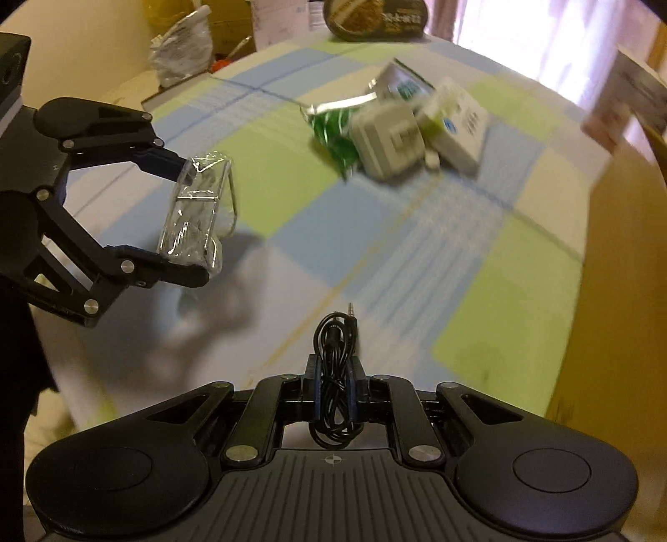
> How far is the spot at (161, 415) from me, looking through this camera?
66mm
> Find the distance between the spot at (284, 33) and the spot at (282, 220).
1253mm
> Could you estimate how far the spot at (220, 402) is from the camera?
76mm
> Check which of the spot at (226, 332) and the spot at (498, 428) is farther from the camera.
The spot at (226, 332)
> How far back from the lens is the spot at (390, 382)?
97mm
> whats closer to the camera the spot at (282, 220) or the spot at (284, 33)
The spot at (282, 220)
